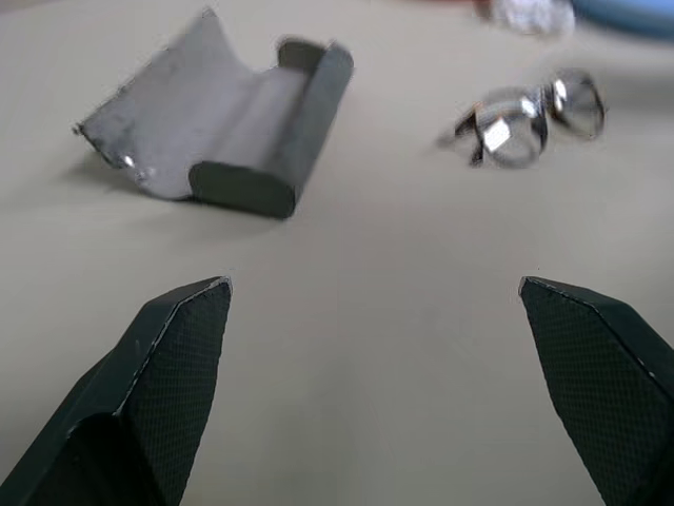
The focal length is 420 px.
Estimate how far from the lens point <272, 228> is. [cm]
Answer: 21.1 cm
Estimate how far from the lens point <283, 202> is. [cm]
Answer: 20.9 cm
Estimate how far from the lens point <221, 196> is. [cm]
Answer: 21.6 cm
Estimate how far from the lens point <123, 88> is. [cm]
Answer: 21.6 cm
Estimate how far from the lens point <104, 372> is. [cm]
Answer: 6.1 cm
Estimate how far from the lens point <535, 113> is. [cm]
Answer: 27.7 cm
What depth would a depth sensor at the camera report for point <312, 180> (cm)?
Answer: 23.5 cm
